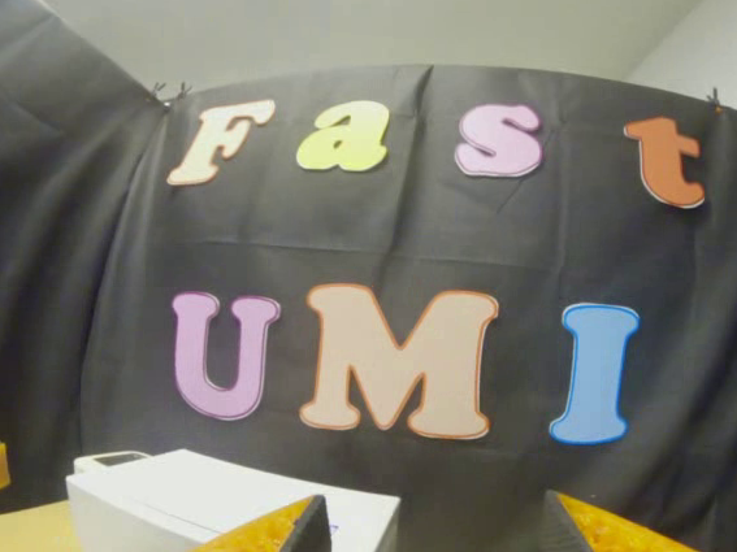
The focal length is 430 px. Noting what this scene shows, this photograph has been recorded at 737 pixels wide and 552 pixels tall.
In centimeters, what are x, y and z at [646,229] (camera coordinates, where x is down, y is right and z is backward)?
(-13.1, 56.9, -72.4)

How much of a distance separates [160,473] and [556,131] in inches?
43.23

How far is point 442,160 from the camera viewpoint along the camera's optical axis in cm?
88.4

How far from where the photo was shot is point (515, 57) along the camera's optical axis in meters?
1.86

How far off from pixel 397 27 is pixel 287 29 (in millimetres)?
517

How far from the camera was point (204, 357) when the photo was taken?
87.2 cm

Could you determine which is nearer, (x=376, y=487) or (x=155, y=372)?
(x=376, y=487)

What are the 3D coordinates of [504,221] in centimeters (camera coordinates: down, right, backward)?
(-13.0, 27.1, -80.4)

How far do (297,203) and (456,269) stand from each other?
0.40m

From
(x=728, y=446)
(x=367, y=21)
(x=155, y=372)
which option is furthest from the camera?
(x=367, y=21)

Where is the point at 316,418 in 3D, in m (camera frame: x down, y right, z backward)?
(0.314, -0.110, -0.773)

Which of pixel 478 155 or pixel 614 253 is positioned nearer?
pixel 614 253

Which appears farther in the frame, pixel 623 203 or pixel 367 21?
pixel 367 21

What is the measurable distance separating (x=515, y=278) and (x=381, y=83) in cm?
69.9

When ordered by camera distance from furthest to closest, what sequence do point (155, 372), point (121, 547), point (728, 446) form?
point (155, 372) → point (728, 446) → point (121, 547)

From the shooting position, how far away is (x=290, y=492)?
0.55 m

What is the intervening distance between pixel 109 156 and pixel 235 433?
99.7 centimetres

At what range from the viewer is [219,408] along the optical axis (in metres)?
0.83

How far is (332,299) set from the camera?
83.4 centimetres

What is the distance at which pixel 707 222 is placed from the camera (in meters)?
0.69

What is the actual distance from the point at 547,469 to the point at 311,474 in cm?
47.2

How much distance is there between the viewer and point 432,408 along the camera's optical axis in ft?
2.38

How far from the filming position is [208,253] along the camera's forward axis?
0.95 m
